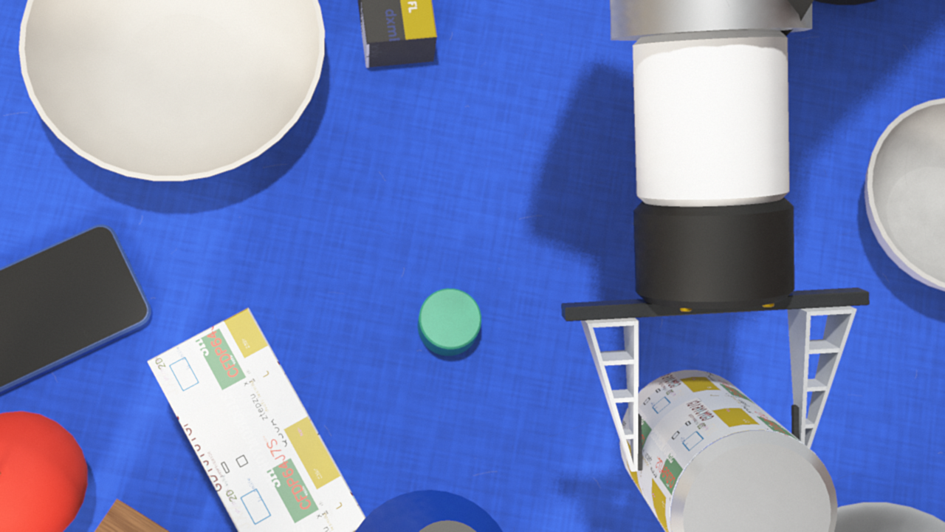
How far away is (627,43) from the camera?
2.758 feet

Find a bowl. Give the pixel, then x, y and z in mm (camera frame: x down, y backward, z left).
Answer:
(170, 79), at (-116, -802, 187)

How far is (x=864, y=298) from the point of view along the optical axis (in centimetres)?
54.6

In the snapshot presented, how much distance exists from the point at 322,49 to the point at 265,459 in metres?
0.25

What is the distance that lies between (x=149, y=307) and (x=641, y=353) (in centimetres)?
29.5

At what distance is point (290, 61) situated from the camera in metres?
0.80

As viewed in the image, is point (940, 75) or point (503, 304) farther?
point (940, 75)

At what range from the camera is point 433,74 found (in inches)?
32.38

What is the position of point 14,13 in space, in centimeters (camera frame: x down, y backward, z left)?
(-15.8, -80.9, 28.7)

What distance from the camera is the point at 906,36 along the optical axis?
860mm

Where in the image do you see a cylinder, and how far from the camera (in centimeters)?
(449, 321), 75.7 centimeters

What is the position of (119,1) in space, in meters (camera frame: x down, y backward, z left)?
(-0.165, -0.806, 0.220)

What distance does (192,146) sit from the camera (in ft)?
2.58

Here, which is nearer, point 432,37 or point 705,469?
point 705,469

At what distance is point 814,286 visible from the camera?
80.6 cm

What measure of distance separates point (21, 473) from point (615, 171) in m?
0.39

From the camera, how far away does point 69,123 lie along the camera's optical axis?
29.93 inches

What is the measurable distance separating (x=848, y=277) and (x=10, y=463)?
0.50m

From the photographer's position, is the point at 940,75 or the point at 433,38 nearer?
the point at 433,38
